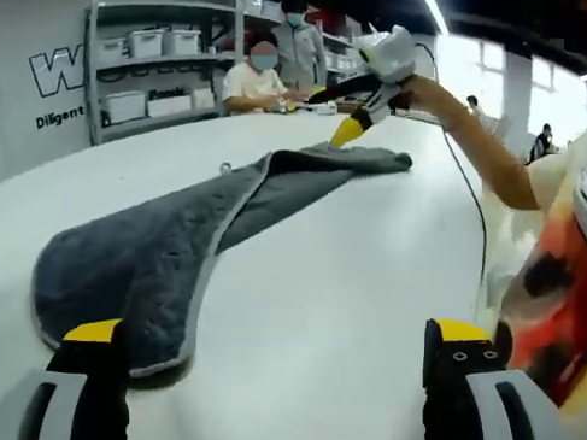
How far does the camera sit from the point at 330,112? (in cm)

The depth is 138.1 cm.

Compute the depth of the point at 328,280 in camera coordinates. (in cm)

It's about 22.8 cm away.

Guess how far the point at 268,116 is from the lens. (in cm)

The camera is 126.7 cm from the point at 268,116.

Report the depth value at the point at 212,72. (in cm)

Close to 263.1 cm.

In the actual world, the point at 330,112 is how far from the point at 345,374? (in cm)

My estimate is 144.3 cm.

